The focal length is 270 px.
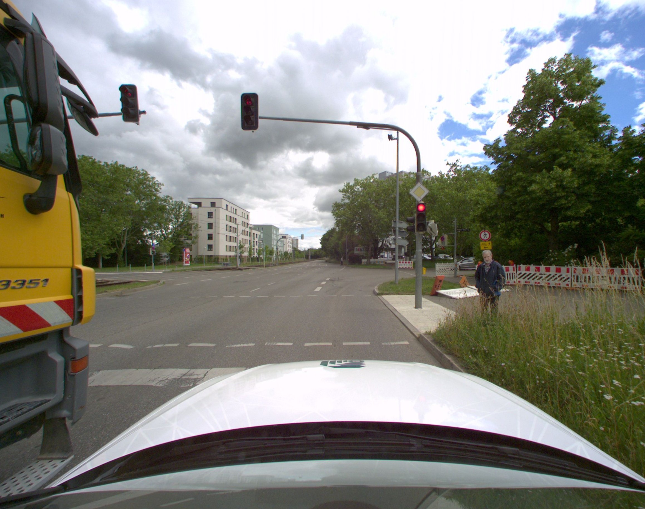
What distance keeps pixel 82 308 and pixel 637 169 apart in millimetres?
17534

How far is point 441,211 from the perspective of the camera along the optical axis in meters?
33.2

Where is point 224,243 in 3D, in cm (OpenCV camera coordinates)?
(-2711, -299, 7680)

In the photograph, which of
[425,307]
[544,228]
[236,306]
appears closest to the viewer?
[425,307]

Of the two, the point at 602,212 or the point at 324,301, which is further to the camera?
the point at 602,212

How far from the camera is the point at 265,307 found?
855cm

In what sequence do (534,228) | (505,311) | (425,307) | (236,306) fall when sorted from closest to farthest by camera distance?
(505,311), (425,307), (236,306), (534,228)

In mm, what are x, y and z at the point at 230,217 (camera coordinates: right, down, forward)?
(-27150, -10856, 81566)

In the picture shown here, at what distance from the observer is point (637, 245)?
35.7 feet

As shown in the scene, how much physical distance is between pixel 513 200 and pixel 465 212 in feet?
59.7

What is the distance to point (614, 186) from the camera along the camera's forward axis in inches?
462

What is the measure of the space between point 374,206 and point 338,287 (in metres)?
28.7

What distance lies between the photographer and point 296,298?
10.5 meters

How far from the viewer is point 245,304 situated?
9430mm

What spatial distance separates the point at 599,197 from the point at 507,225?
687 centimetres

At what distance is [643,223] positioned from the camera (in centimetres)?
1135

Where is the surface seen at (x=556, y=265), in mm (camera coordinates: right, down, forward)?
(12049, 561, 13123)

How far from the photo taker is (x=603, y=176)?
11959mm

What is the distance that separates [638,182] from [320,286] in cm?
1446

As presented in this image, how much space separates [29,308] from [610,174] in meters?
18.6

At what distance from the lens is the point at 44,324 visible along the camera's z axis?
158 cm

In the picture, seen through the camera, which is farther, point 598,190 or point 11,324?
point 598,190

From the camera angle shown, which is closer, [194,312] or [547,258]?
[194,312]
